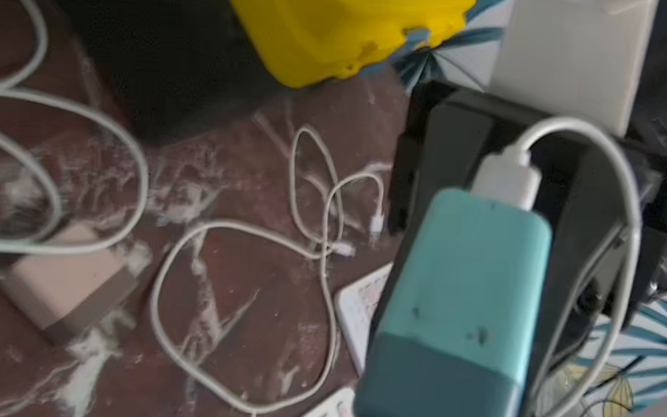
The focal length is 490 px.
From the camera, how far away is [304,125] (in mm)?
513

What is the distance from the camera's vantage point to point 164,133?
35.1cm

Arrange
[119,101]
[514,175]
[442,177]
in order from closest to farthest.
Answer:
[514,175]
[442,177]
[119,101]

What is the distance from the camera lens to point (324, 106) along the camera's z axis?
0.552 m

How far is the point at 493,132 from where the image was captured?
149 mm

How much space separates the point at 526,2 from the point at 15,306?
27.8 cm

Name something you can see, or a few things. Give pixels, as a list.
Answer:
- white USB cable (507, 180)

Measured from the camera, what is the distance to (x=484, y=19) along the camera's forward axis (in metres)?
0.701

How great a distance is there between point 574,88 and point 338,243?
0.346m

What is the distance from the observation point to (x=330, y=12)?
0.866ft

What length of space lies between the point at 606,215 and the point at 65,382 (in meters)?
0.277

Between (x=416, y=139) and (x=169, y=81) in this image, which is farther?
(x=169, y=81)

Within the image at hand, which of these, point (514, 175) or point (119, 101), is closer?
point (514, 175)

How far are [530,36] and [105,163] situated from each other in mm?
286

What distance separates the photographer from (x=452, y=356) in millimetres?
80

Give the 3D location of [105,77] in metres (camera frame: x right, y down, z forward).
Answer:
(-0.145, -0.082, 0.359)

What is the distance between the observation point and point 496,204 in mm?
89

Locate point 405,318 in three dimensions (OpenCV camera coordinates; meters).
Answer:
(0.013, 0.018, 0.085)
